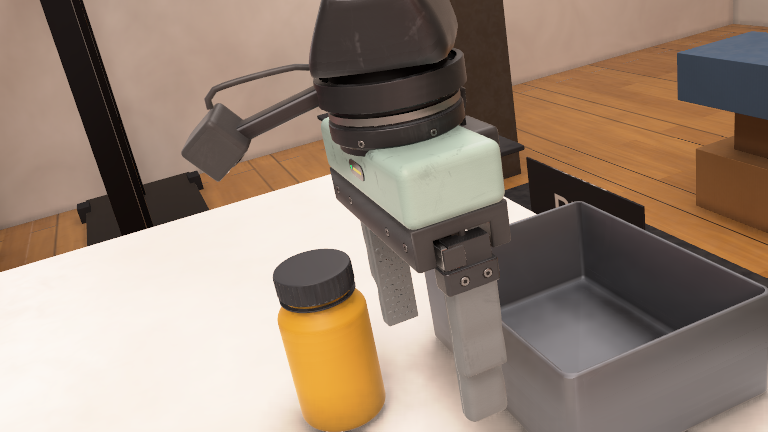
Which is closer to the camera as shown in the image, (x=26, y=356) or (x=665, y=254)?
(x=665, y=254)

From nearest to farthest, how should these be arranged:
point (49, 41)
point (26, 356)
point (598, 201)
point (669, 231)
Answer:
point (26, 356) → point (598, 201) → point (669, 231) → point (49, 41)

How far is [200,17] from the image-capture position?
3783mm

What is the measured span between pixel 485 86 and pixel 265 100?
1521mm

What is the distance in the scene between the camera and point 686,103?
12.092 feet

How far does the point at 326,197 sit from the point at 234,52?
3068mm

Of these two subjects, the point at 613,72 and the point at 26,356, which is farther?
the point at 613,72

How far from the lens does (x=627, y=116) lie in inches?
144.07

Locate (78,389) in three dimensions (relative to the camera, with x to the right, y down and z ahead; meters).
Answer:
(-0.292, 0.166, 0.688)

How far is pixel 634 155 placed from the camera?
124.24 inches

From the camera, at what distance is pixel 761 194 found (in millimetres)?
2310

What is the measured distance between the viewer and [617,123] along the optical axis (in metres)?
3.59

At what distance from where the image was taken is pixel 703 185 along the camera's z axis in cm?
254.0

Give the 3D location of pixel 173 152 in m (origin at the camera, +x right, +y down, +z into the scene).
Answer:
(-1.154, -0.348, 3.943)

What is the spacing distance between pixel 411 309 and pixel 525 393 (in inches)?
5.11

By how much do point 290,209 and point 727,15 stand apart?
5004 mm

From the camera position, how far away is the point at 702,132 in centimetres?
326.8

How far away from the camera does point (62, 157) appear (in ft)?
12.27

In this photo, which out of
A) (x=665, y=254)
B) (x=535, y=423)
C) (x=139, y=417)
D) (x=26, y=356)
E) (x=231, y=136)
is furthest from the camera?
(x=26, y=356)

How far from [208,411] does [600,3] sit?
15.112 feet

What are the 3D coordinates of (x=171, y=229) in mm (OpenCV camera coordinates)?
(-307, 19, 1038)

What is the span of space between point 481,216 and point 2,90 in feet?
12.51

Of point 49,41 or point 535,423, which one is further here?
point 49,41
